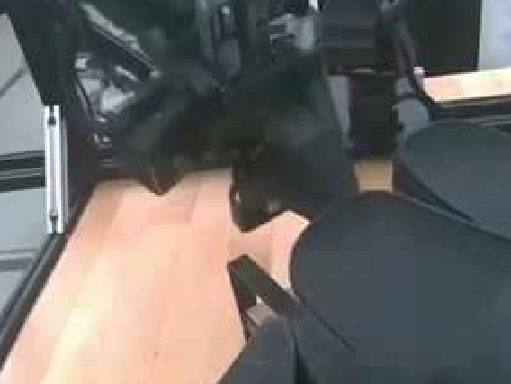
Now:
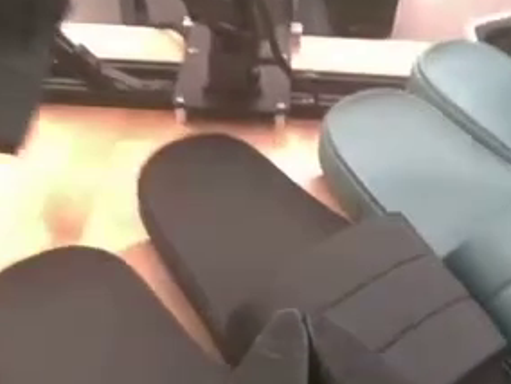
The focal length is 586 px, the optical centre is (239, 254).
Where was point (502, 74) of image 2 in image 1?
out of view
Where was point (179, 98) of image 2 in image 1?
hidden
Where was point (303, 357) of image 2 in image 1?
on the gripper
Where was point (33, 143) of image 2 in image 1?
[205, 203]
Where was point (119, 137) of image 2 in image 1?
hidden
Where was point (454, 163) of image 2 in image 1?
out of view
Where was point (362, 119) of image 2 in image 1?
out of view
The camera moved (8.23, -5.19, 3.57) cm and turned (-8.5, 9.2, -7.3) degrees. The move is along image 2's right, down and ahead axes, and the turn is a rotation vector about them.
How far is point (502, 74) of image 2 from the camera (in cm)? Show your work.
Same point in image 1: out of view, so can't triangulate
Estimated depth ≈ 36.1 cm
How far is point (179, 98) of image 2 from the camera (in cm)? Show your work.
Same point in image 1: hidden, so can't triangulate
Estimated depth ≈ 62.3 cm
